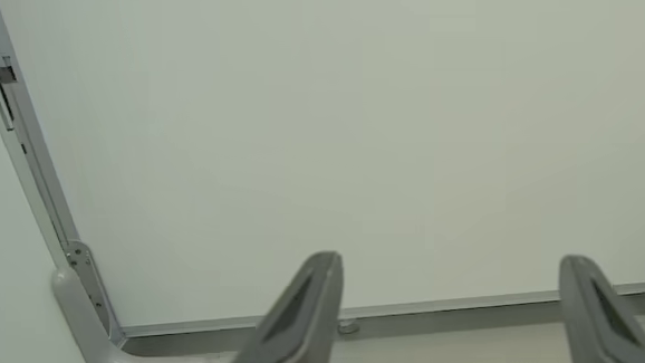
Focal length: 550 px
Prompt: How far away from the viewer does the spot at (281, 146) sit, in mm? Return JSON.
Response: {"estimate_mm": 800}

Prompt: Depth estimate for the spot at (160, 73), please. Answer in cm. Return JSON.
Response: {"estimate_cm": 78}

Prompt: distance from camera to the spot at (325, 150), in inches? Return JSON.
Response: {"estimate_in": 31}

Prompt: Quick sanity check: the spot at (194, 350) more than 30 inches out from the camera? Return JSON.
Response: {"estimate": true}

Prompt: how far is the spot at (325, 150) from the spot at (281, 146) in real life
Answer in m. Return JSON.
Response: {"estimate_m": 0.06}

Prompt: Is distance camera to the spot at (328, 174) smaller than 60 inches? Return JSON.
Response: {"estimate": true}

